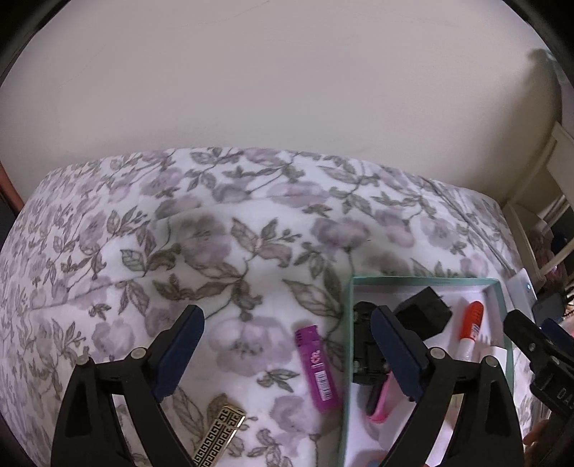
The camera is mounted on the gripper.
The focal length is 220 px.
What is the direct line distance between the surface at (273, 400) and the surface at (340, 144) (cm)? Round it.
36cm
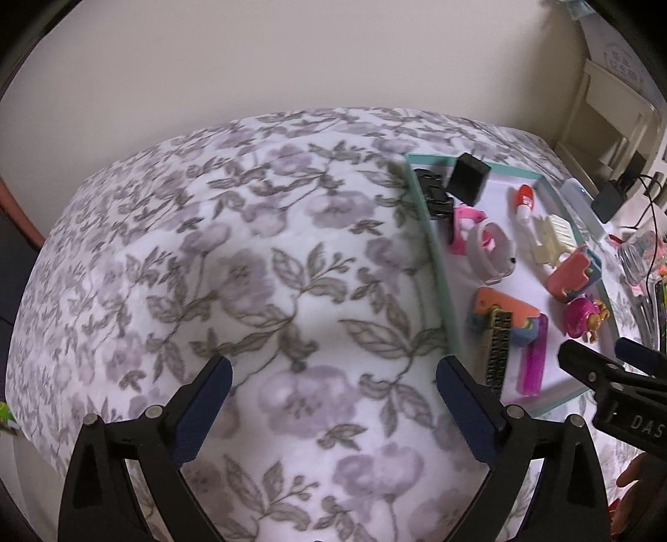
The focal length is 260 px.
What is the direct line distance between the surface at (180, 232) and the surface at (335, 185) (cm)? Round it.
20cm
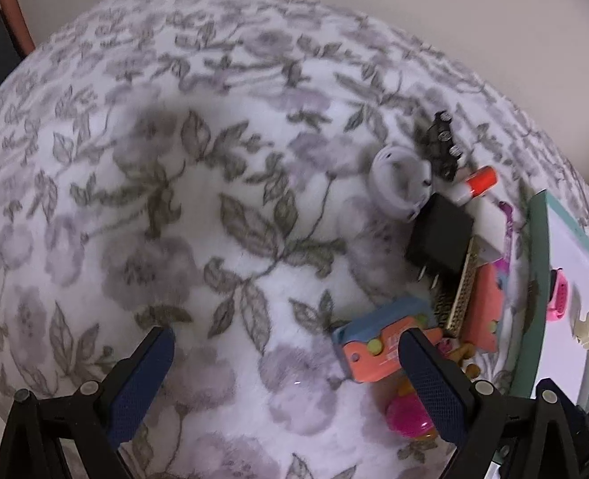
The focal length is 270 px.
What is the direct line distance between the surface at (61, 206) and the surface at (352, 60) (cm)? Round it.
33cm
